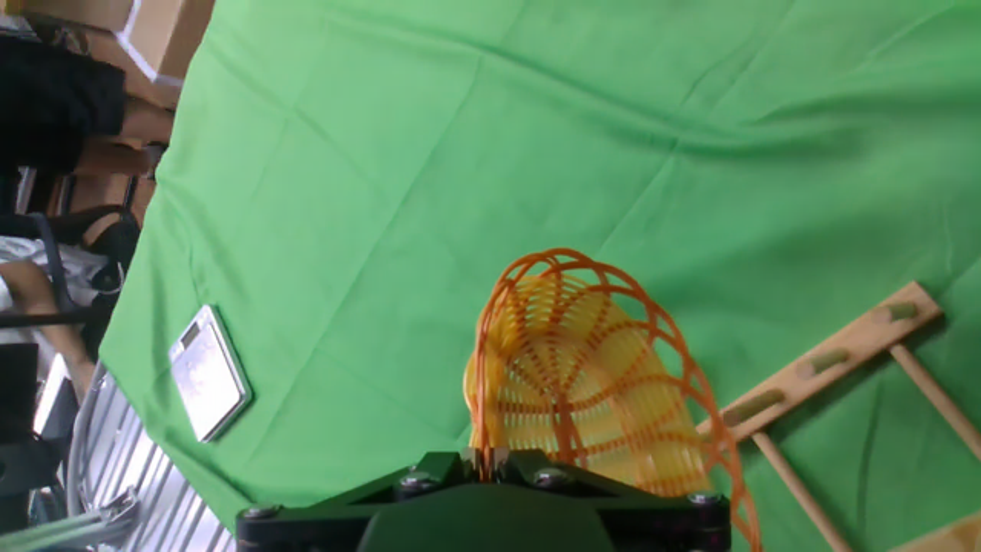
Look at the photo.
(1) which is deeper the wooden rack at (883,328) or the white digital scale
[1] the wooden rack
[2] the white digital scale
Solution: 2
